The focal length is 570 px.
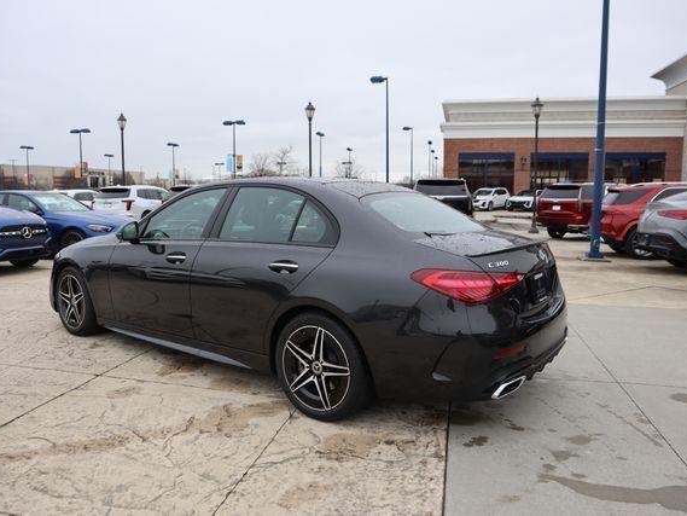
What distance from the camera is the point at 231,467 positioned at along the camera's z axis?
10.3ft

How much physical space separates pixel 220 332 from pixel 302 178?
1329 mm

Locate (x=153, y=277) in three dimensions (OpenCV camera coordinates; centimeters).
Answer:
(-154, 16, 462)

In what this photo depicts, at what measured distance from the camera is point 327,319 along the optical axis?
11.6 feet

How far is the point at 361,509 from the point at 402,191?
8.32 ft

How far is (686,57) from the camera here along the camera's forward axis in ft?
144

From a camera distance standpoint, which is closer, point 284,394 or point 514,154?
point 284,394

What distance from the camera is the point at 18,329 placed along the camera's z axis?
19.6 ft

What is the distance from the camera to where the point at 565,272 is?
1037 cm

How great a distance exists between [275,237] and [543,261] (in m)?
1.84

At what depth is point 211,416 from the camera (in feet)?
12.4

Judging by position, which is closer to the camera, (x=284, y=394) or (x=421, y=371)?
(x=421, y=371)

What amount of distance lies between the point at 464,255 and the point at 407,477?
1.27 meters

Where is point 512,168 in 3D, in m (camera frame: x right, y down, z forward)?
(13.45, -7.11, 45.50)

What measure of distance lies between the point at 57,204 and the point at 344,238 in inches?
433

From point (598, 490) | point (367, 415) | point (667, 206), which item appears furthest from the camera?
point (667, 206)

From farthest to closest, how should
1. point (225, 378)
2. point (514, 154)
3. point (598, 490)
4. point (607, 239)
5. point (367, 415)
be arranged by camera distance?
point (514, 154)
point (607, 239)
point (225, 378)
point (367, 415)
point (598, 490)

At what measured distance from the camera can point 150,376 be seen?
4.55 meters

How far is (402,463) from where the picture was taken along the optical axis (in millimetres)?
3182

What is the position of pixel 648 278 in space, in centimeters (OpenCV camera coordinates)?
(520, 35, 976)

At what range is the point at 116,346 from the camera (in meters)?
5.36

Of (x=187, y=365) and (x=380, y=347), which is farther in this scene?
(x=187, y=365)

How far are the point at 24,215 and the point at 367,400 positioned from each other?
8.91m
